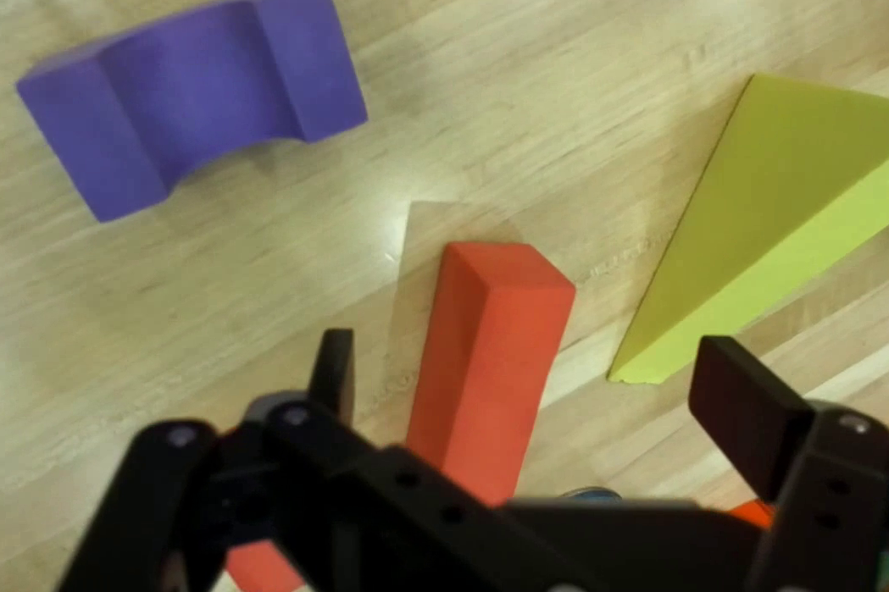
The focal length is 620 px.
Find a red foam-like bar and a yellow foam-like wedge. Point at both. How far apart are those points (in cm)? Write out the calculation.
Red foam-like bar: pixel (493, 364), depth ≈ 22.0 cm
Yellow foam-like wedge: pixel (772, 201), depth ≈ 23.4 cm
Offset in the image plane ≈ 12.2 cm
Depth offset = 23.4 - 22.0 = 1.4 cm
Total distance = √(offset in the image plane² + depth offset²) = √(12.2² + 1.4²) = 12.3 cm
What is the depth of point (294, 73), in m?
0.156
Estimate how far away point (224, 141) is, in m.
0.175
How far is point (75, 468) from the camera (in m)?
0.230
